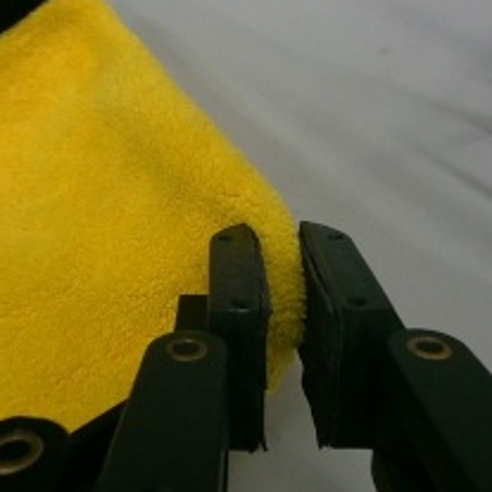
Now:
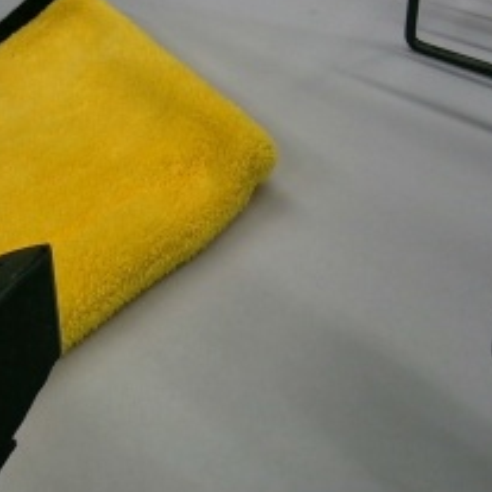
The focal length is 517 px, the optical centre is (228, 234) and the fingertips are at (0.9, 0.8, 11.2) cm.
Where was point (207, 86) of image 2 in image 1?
[238, 159]
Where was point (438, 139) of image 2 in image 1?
out of view
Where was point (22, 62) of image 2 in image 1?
out of view
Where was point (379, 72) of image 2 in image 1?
[470, 159]
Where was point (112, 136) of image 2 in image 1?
[102, 236]
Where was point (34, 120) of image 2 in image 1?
[7, 201]
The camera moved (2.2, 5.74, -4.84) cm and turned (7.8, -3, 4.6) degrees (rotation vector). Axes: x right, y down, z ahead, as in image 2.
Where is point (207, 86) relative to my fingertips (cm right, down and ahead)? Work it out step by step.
Same point in image 1: (238, 159)
Lens distortion: small
Without the rotation = (238, 159) rotated by (-7.8, 3, -4.6) degrees = (262, 228)
Shift in y = 228 - 86 = 142 px
Pixels from centre = 228 - 234 = -6 px
Depth = (focal length * move down - pixels from centre * move ahead) / shift = (517 * 5.74 - (-6) * (-4.84)) / 142 = (2967.58 - 29.04) / 142 = 2938.54 / 142 = 20.7 cm
Right of the camera = (x - centre x) * depth / focal length = (207 - 228) * 20.7 / 517 = -0.8 cm
Down from the camera = (y - centre y) * depth / focal length = (86 - 234) * 20.7 / 517 = -5.9 cm
Offset = (right, down, depth) - fingertips = (-0.8, -5.9, 20.7) - (0.9, 0.8, 11.2) = (-1.7, -6.7, 9.5) cm
Between the fingers? no
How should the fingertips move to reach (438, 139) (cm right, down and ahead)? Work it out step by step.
Same point in image 1: out of view, so can't triangulate
Depth: about 18.4 cm
Right of the camera = (x - centre x) * depth / focal length = (438 - 228) * 18.4 / 517 = 7.5 cm
Down from the camera = (y - centre y) * depth / focal length = (139 - 234) * 18.4 / 517 = -3.4 cm
Offset = (right, down, depth) - fingertips = (7.5, -3.4, 18.4) - (0.9, 0.8, 11.2) = (6.6, -4.2, 7.2) cm
Between the fingers? no
